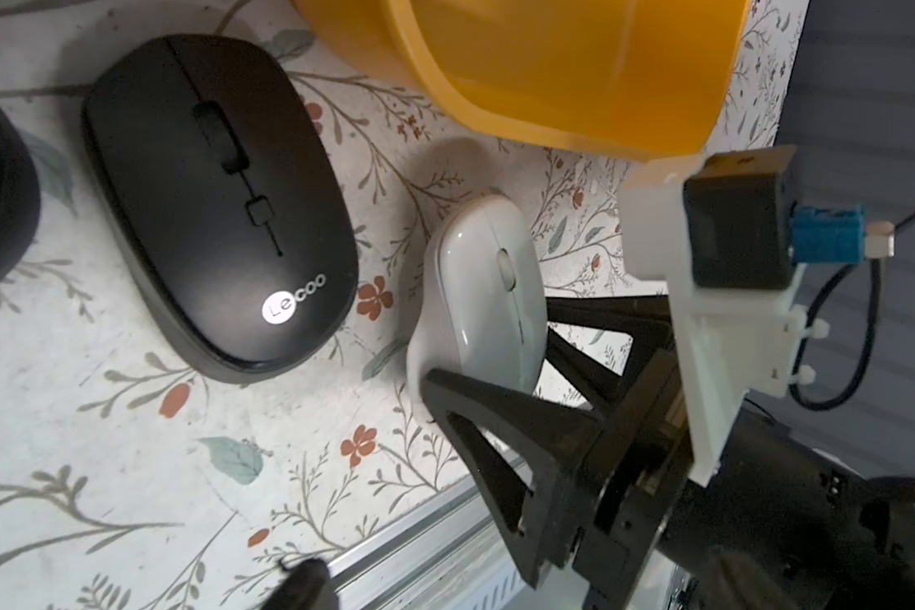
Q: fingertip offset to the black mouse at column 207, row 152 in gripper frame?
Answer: 77 millimetres left / 50 millimetres up / 74 millimetres forward.
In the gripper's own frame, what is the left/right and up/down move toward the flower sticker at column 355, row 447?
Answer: 68 millimetres left / 82 millimetres down.
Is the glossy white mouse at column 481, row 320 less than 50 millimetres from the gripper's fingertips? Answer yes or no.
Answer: No.
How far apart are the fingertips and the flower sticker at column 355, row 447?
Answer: 159 millimetres.
